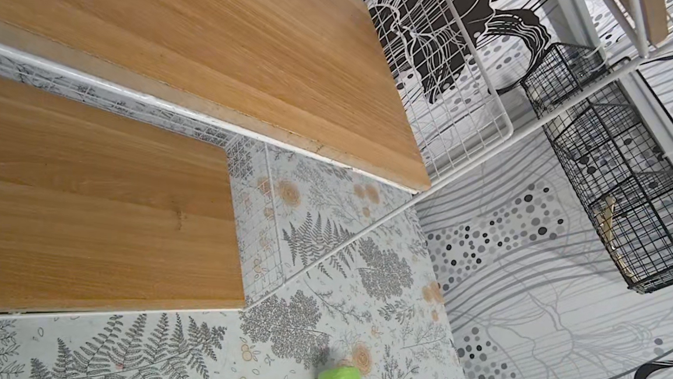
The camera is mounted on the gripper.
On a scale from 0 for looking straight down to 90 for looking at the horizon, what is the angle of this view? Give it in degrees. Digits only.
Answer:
57
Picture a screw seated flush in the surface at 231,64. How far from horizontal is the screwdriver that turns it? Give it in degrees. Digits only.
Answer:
88
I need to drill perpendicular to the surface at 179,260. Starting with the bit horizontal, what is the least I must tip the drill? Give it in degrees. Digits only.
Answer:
88
